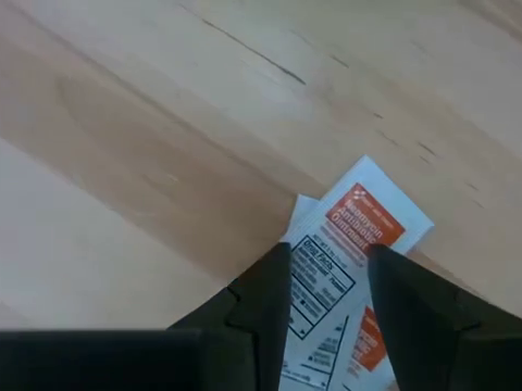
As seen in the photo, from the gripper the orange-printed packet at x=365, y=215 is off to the right.
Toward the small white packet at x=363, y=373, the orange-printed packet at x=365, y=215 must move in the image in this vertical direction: down.
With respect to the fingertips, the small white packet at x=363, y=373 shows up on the right side of the frame.
